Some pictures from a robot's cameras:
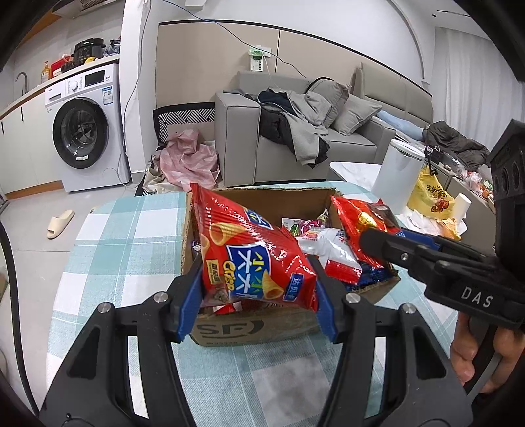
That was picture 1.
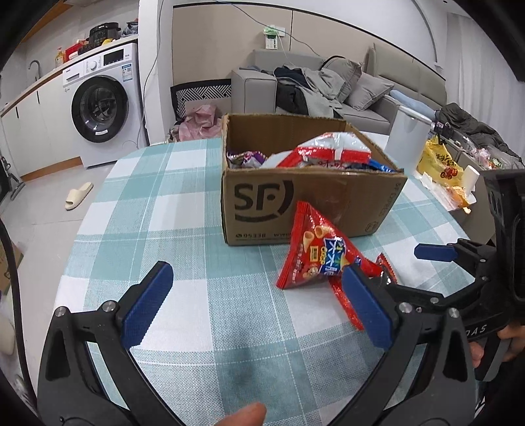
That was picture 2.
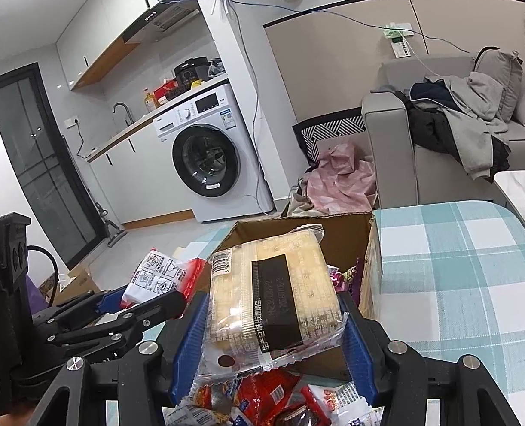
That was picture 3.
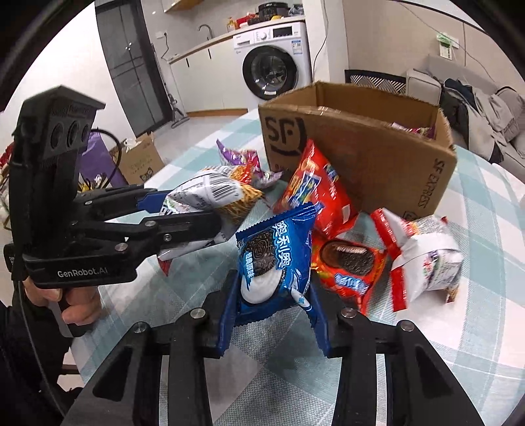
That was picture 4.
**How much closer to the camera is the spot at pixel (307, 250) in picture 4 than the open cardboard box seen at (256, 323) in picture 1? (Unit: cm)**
6.2 cm

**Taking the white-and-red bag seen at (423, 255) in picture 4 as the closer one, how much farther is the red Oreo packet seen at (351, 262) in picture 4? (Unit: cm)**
Approx. 3.5 cm

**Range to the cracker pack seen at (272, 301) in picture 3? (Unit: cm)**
Approx. 11.3 cm

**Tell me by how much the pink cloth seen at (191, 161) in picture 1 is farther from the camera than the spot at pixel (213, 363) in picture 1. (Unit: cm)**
Approx. 149.9 cm

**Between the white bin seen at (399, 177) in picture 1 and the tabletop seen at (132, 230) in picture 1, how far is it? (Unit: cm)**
Approx. 88.1 cm

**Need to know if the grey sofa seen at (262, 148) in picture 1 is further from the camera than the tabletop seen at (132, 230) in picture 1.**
Yes

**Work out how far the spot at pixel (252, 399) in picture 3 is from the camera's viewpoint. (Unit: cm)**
Approx. 20.8 cm

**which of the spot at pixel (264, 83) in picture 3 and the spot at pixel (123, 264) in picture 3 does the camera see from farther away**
The spot at pixel (123, 264) in picture 3

